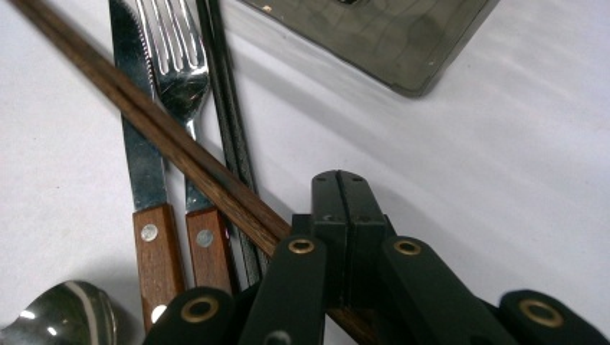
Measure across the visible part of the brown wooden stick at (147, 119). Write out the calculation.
True size ≈ 1.1 cm
Edges: (139, 130), (158, 108)
Apparent size = √((158 − 139)² + (130 − 108)²) = 29 px
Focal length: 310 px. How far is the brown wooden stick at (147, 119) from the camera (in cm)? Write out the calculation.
Depth = focal length × true size ÷ apparent size = 310 × 1.1 ÷ 29 = 11.8 cm
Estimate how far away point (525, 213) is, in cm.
11.9
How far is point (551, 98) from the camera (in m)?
0.132
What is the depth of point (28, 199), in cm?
11.9
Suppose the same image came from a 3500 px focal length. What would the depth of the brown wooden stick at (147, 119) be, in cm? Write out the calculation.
Depth = focal length × true size ÷ apparent size = 3500 × 1.1 ÷ 29 = 132.8 cm
